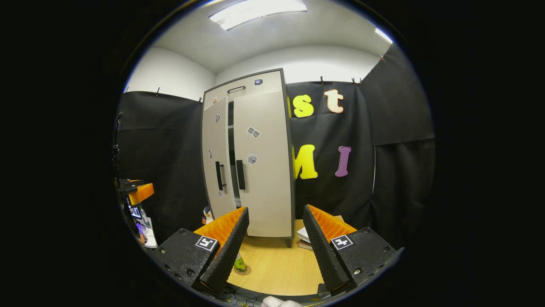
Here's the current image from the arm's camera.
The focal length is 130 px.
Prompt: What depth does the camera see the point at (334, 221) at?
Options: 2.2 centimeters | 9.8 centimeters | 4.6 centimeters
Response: 9.8 centimeters

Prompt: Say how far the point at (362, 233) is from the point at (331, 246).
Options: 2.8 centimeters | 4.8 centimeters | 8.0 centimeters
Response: 2.8 centimeters

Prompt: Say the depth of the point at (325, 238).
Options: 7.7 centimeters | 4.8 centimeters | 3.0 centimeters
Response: 7.7 centimeters

